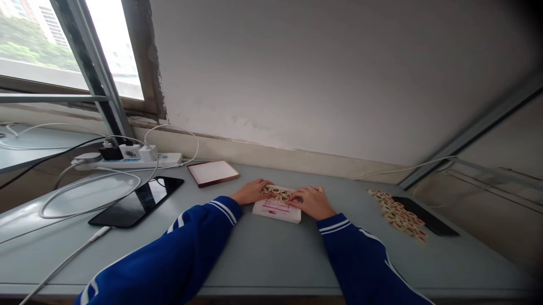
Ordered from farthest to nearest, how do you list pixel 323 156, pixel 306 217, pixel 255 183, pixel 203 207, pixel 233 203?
1. pixel 323 156
2. pixel 255 183
3. pixel 306 217
4. pixel 233 203
5. pixel 203 207

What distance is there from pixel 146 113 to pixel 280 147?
46.0 centimetres

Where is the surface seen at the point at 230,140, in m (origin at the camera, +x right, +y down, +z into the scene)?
(-0.142, -0.060, 0.472)

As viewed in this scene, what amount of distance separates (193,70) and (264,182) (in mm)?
471

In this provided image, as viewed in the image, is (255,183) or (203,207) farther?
(255,183)

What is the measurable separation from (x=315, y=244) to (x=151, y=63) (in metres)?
0.707

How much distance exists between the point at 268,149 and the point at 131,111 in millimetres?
458

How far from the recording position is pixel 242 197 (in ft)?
1.014

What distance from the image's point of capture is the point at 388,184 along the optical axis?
2.061 feet

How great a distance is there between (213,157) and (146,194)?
421mm

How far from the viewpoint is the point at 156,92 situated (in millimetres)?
386

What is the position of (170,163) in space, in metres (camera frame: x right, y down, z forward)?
(-0.319, 0.042, 0.422)

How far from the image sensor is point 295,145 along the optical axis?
1.625 ft

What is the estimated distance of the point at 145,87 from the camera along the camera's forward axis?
38.0 centimetres

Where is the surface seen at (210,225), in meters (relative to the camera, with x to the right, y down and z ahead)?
(-0.104, 0.166, 0.232)

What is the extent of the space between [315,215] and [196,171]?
14.82 inches

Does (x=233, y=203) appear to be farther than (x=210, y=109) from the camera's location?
No

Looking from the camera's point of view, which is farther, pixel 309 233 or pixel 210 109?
pixel 210 109

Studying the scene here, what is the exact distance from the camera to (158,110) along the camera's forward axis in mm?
415

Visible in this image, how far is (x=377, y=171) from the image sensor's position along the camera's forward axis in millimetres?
581

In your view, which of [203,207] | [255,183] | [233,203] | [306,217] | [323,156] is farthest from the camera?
[323,156]

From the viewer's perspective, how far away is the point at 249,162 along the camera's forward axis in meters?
0.524

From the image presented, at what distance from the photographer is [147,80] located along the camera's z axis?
0.367 m
